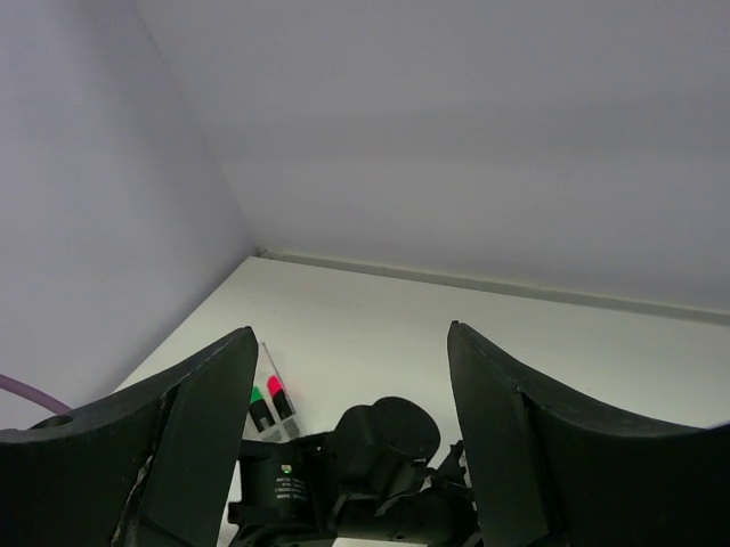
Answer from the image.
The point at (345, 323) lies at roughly 30.0 inches from the camera.
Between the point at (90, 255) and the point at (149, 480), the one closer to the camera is the point at (149, 480).
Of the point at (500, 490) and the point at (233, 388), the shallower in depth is the point at (500, 490).
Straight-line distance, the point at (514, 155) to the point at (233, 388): 22.3 inches.
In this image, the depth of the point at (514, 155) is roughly 23.7 inches.
